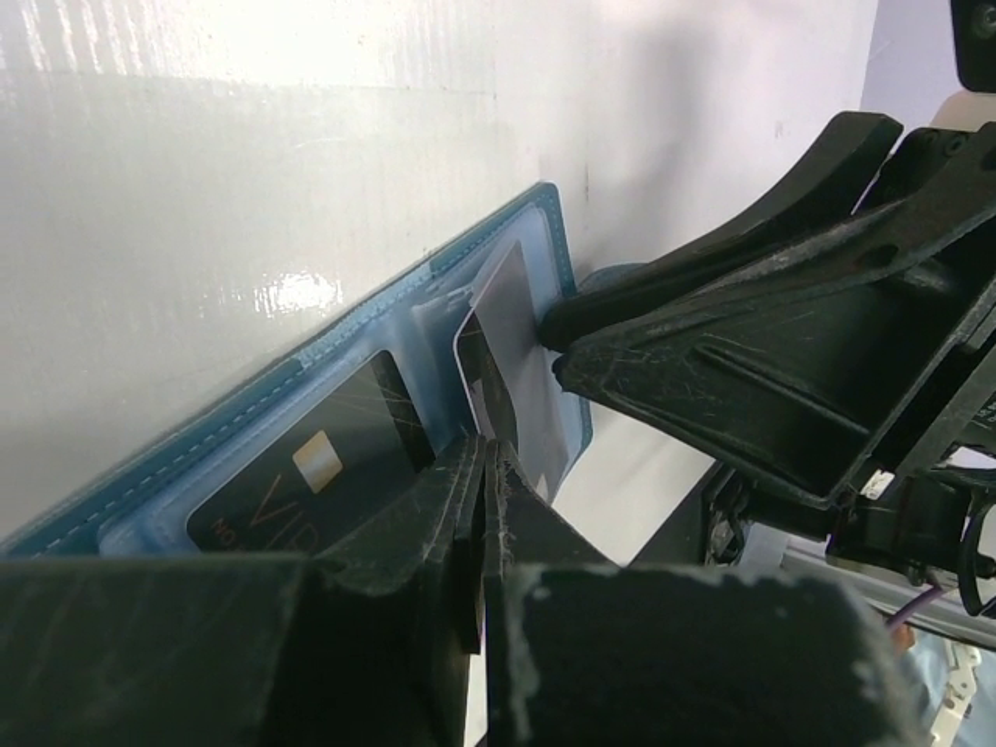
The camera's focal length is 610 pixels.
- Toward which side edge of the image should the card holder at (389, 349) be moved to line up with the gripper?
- Right.
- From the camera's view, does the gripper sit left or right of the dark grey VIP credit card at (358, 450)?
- Right.
